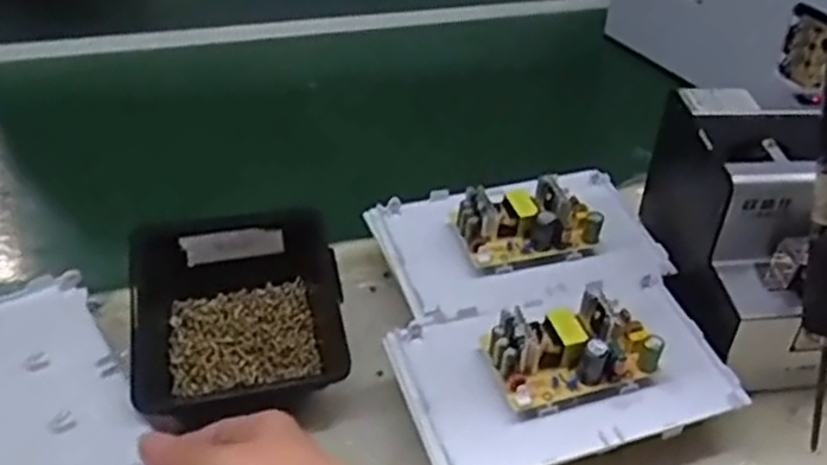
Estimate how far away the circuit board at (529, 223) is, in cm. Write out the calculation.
Opposite edges: (462, 240), (602, 213)
Physical size ≈ 10.5 cm
Apparent size = √((602 - 462)² + (240 - 213)²) = 143 px
Focal length ≈ 820 px
Depth = focal length × physical size / apparent size = 820 × 10.5 / 143 = 60.2 cm
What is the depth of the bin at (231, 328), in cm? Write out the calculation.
Opposite edges: (130, 318), (343, 319)
Physical size ≈ 13.8 cm
Apparent size = √((343 - 130)² + (319 - 318)²) = 213 px
Depth = focal length × physical size / apparent size = 820 × 13.8 / 213 = 53.1 cm
